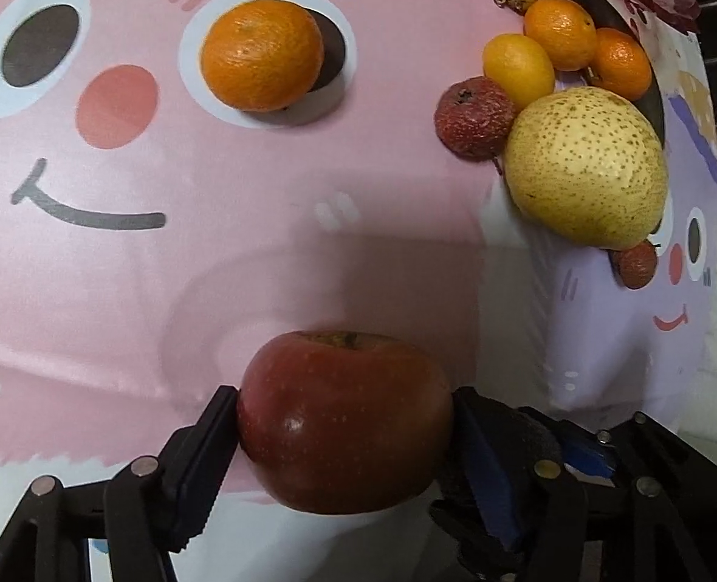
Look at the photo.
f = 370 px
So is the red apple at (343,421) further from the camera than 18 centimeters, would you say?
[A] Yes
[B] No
[B]
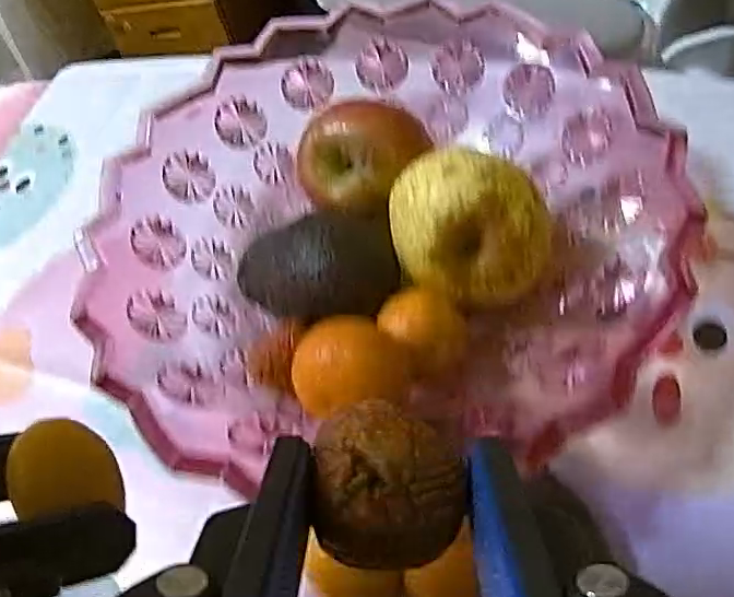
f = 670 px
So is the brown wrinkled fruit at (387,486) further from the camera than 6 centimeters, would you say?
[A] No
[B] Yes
[B]
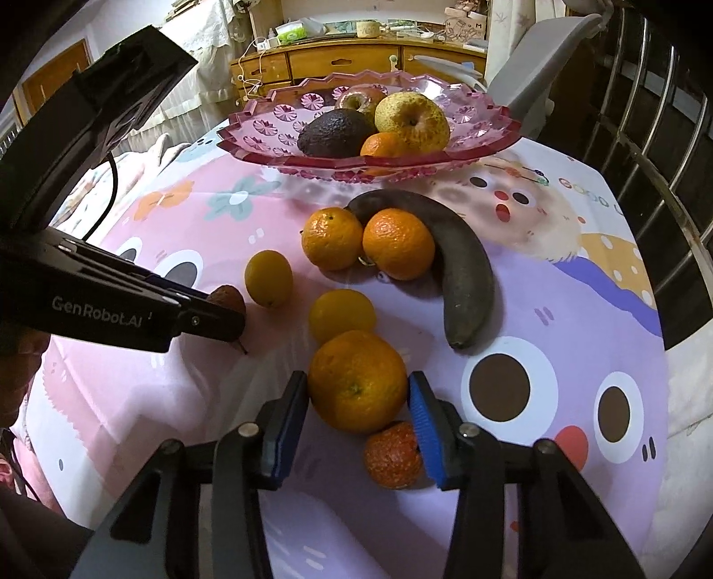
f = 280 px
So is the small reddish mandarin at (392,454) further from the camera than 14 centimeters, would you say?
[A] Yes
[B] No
[B]
